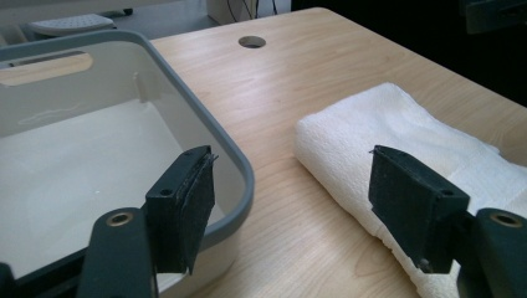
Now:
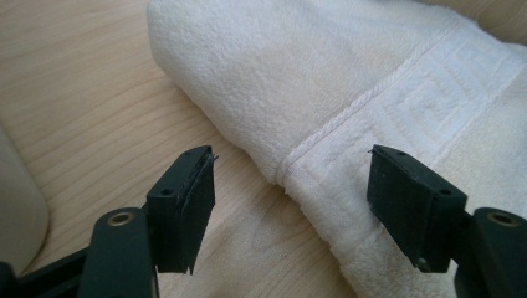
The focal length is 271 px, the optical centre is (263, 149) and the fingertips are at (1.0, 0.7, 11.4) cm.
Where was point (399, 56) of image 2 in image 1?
[449, 170]
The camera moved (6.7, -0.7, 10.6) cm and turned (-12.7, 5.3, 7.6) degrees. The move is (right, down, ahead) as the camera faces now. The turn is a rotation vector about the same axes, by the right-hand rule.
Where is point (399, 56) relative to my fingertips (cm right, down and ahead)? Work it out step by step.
Match in image 1: (449, 170)
Lens distortion: small
Corrected for the turn = (449, 170) rotated by (12.7, -5.3, -7.6) degrees = (414, 88)
Shift in y = 88 - 56 = 32 px
Pixels from centre = 88 - 149 = -61 px
Depth = (focal length * move down - pixels from centre * move ahead) / shift = (271 * (-0.7) - (-61) * 10.6) / 32 = (-189.7 - (-646.6)) / 32 = 456.9 / 32 = 14.3 cm
Right of the camera = (x - centre x) * depth / focal length = (399 - 263) * 14.3 / 271 = 7.2 cm
Down from the camera = (y - centre y) * depth / focal length = (56 - 149) * 14.3 / 271 = -4.9 cm
From the fingertips = (right, down, depth) - fingertips = (7.2, -4.9, 14.3) - (1.0, 0.7, 11.4) = (6.2, -5.6, 2.9) cm
Would the fingertips close on that exact spot? no
